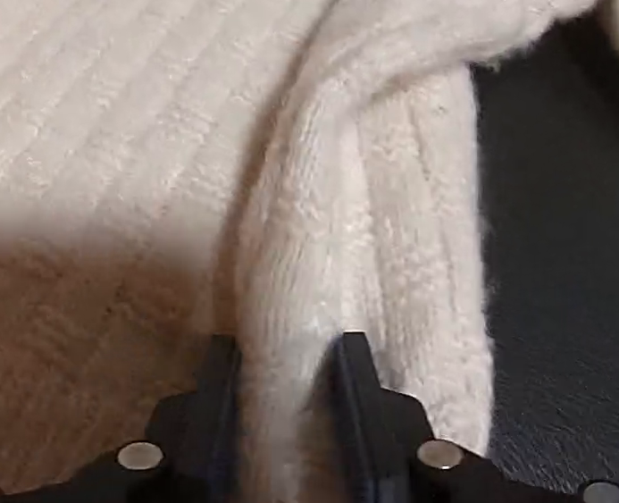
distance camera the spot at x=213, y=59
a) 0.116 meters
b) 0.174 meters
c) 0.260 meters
b) 0.174 meters
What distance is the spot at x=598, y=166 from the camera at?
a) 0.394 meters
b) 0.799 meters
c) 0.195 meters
c) 0.195 meters
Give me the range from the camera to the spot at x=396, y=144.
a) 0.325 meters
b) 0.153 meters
b) 0.153 meters
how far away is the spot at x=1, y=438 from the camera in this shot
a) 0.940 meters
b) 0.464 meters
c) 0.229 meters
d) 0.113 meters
d) 0.113 meters
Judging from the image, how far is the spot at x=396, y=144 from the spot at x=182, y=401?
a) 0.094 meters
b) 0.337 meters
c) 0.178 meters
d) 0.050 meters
a) 0.094 meters
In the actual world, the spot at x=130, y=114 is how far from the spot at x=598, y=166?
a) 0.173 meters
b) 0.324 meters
a) 0.173 meters
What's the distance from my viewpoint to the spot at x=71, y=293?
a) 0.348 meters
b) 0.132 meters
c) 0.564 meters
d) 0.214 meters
b) 0.132 meters
